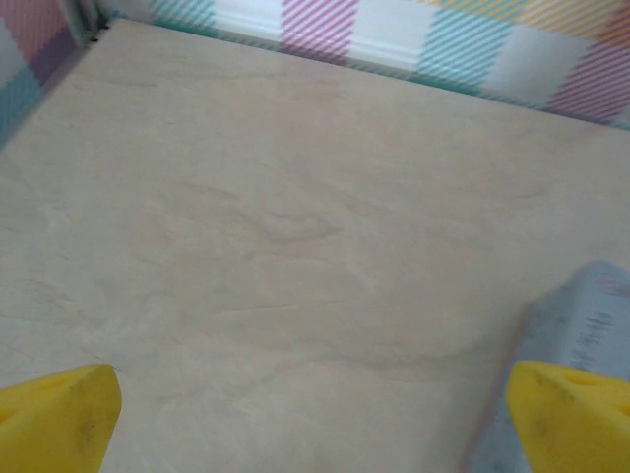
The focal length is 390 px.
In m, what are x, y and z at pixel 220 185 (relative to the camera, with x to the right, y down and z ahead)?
(-0.084, -0.049, 0.365)

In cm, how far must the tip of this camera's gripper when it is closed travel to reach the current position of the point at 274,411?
19.8

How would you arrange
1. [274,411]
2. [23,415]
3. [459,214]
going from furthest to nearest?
[459,214] > [274,411] > [23,415]

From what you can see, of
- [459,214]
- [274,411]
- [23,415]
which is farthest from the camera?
[459,214]

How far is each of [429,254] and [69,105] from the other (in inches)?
15.50

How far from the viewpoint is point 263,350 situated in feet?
0.95

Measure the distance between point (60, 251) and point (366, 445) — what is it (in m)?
0.28

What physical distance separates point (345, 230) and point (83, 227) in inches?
8.96

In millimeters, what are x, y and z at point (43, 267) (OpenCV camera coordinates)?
(-213, 24, 306)

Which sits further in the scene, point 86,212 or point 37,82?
point 37,82

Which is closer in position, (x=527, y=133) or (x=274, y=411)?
(x=274, y=411)

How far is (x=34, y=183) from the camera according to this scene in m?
0.35

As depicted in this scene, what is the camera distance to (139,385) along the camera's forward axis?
0.27m

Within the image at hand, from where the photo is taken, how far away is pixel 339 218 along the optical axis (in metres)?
0.36

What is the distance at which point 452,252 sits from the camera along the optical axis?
353 mm

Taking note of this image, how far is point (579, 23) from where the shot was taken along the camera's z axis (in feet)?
1.34

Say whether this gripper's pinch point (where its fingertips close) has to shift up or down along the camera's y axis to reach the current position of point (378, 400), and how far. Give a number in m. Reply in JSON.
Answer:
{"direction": "down", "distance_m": 0.083}

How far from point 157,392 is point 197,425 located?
37 millimetres

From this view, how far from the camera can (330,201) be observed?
0.37m

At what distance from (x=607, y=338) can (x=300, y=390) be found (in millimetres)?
202

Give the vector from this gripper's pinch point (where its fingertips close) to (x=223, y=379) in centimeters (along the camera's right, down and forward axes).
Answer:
(-6.2, 6.7, 18.4)

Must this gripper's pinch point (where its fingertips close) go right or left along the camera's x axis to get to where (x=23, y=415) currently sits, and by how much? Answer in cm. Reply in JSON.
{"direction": "left", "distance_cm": 5.1}

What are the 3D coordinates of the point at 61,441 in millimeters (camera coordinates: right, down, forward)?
(-48, 39, 73)

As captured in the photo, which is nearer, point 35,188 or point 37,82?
point 35,188

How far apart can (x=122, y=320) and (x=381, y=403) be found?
0.20m

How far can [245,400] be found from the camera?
27.1 cm

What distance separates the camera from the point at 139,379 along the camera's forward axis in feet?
0.89
